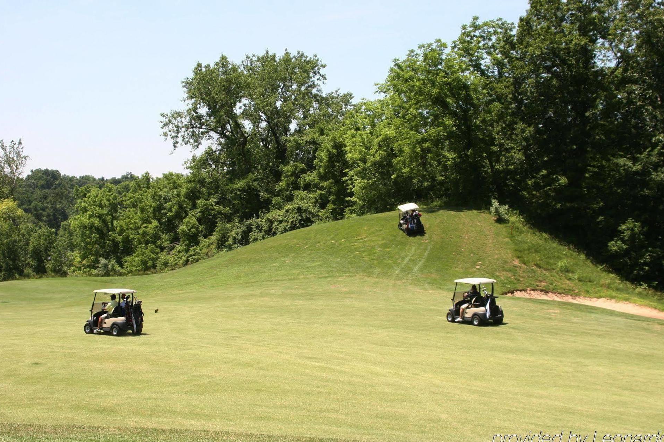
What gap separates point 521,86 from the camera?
50866mm

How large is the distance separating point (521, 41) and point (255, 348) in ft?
140

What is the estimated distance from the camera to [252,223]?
251 ft

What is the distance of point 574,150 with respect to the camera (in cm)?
4991

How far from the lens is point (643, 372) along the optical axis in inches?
696

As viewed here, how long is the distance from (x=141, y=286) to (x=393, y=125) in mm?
32046

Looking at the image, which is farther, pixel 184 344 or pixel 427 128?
pixel 427 128

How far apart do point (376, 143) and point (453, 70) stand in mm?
16450

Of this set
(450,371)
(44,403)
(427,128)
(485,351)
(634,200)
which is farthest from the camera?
(427,128)

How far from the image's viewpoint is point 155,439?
10443mm

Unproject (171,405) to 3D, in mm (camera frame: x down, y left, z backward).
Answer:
(4073, 3535, -12785)

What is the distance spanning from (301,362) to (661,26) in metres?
42.8

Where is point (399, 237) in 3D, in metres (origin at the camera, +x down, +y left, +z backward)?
(1.36, -5.71, -48.92)

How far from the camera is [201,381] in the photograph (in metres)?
15.1

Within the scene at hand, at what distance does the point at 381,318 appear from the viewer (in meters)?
28.1

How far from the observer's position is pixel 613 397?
570 inches

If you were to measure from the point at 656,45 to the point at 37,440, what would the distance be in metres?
50.4

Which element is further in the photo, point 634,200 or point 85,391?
point 634,200

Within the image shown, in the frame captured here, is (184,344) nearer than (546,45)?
Yes

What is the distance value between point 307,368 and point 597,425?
7906 millimetres

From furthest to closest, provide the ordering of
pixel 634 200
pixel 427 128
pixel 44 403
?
pixel 427 128, pixel 634 200, pixel 44 403

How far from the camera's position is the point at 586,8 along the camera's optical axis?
162 ft

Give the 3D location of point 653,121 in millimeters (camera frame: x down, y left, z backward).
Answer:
(-8116, -26135, -47299)
